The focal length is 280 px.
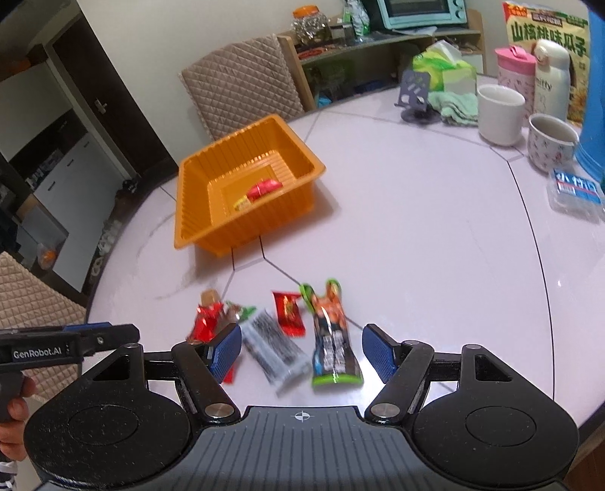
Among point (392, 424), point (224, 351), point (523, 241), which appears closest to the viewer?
point (392, 424)

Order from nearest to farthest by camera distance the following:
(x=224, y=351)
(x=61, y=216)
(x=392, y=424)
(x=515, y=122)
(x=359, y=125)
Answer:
(x=392, y=424) < (x=224, y=351) < (x=515, y=122) < (x=359, y=125) < (x=61, y=216)

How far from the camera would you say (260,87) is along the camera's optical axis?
101.5cm

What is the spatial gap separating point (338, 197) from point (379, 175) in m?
0.07

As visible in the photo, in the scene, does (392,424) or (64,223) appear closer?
(392,424)

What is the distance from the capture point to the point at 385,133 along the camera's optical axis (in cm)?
46.4

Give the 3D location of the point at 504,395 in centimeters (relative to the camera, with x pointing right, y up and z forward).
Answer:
(5.2, -3.5, 5.3)

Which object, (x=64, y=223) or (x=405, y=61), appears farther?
(x=64, y=223)

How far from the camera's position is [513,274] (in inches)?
9.55

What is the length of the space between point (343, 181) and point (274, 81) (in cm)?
87.9

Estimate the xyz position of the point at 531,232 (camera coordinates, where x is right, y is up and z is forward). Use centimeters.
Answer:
(27.8, 3.5, 25.9)

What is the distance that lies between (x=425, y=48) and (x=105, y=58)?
2.91 metres

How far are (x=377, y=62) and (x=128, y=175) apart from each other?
9.429ft

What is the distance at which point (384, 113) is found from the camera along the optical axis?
514 millimetres

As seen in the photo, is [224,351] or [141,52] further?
[141,52]

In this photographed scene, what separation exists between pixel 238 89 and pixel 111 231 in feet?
6.29

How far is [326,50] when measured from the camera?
843 mm

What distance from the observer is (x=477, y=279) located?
0.842 ft

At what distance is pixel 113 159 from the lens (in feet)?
8.18

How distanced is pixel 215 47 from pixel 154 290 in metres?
1.22

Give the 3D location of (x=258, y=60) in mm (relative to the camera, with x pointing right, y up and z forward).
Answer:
(-179, 818, 934)

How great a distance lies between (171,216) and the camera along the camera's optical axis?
52.5cm

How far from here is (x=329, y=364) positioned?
0.23 meters
